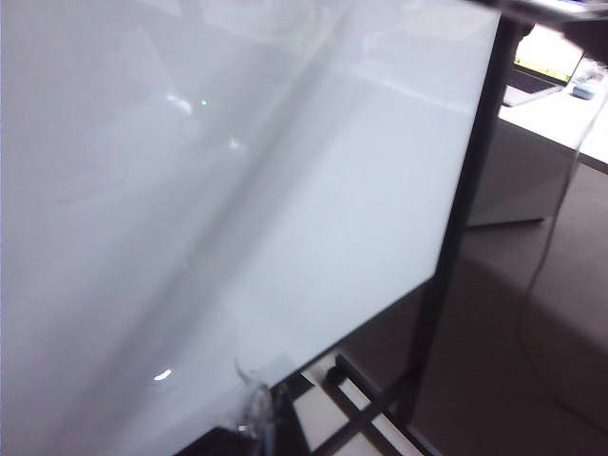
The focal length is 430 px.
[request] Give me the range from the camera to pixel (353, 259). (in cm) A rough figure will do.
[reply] 58cm
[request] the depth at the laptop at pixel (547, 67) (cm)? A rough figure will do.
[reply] 129cm
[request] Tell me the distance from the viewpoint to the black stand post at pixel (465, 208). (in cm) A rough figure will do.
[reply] 70cm
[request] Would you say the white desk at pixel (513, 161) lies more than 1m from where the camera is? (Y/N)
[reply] Y
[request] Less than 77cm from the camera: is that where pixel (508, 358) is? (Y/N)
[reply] N
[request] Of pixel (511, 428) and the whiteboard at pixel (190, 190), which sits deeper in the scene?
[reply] Pixel (511, 428)
